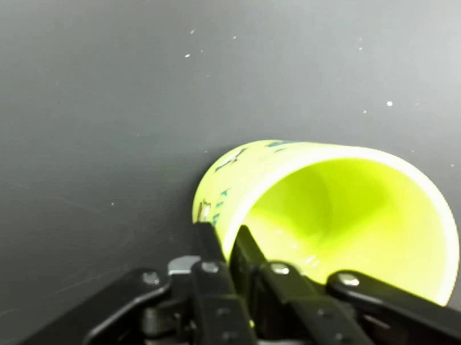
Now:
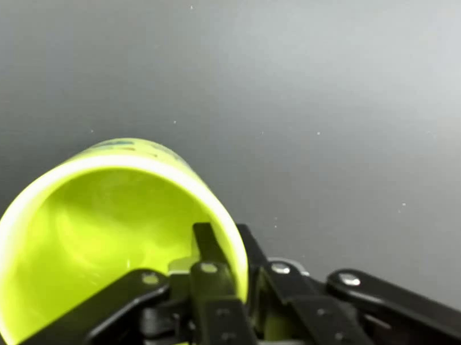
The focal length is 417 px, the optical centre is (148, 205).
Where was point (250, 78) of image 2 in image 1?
out of view
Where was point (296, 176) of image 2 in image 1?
out of view
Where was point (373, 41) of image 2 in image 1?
out of view
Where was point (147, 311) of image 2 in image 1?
on the gripper
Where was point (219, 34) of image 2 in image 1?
out of view
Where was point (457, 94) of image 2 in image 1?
out of view
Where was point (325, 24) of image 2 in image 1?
out of view
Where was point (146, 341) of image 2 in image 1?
on the gripper
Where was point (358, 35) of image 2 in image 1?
out of view
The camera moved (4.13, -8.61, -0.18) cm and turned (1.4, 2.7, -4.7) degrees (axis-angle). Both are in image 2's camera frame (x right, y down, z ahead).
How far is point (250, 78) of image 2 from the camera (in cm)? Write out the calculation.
Match in image 1: out of view, so can't triangulate
Depth ≈ 23.4 cm
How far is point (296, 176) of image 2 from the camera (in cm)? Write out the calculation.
Match in image 1: out of view, so can't triangulate
Depth ≈ 24.4 cm
